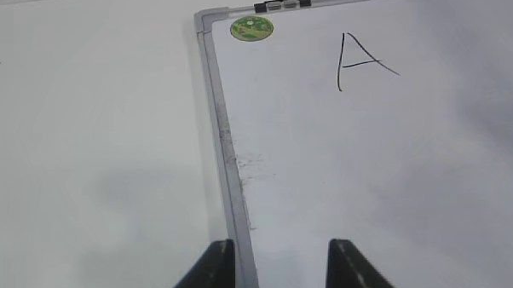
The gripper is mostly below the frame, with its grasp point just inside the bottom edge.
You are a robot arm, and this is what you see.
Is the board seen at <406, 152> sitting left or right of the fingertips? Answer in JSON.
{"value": "right"}
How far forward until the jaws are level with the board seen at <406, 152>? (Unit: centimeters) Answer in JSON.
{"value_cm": 27.6}
